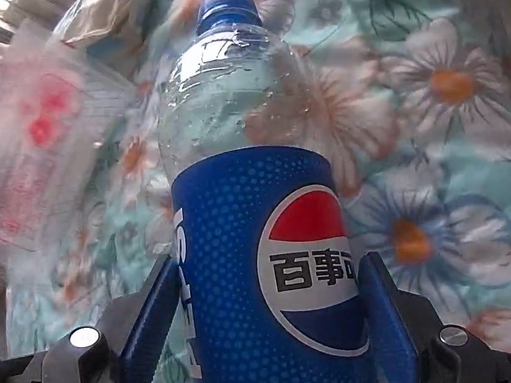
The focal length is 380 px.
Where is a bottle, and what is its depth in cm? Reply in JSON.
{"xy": [250, 199], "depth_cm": 10.5}
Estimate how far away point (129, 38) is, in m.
0.263
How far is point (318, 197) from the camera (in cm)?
11.0
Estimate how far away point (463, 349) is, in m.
0.071
